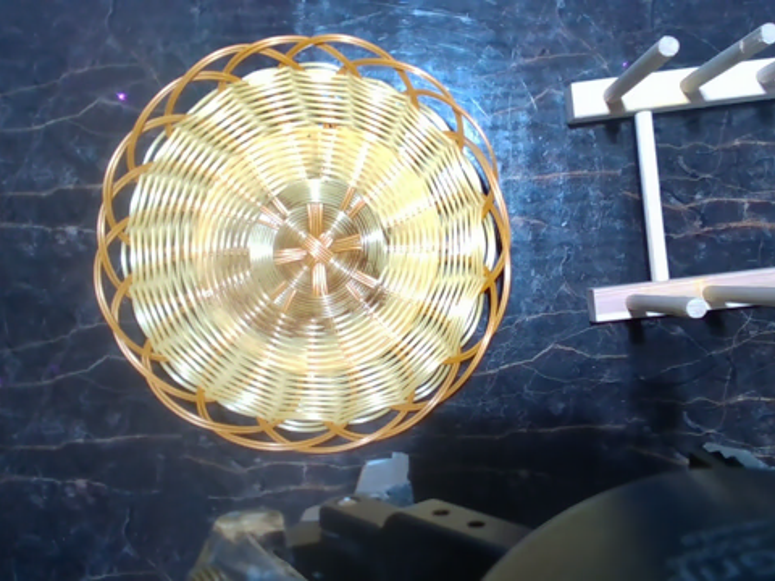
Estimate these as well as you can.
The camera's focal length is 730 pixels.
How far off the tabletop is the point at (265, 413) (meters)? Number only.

0.028

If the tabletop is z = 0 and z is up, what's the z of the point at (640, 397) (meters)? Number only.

0.000

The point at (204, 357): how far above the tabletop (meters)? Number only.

0.022

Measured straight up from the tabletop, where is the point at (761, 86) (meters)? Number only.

0.015

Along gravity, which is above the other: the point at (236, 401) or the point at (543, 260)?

point at (236, 401)

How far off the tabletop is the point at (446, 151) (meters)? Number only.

0.024

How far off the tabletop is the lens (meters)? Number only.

0.423

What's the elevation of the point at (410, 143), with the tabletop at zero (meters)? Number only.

0.016

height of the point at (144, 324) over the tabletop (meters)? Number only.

0.033

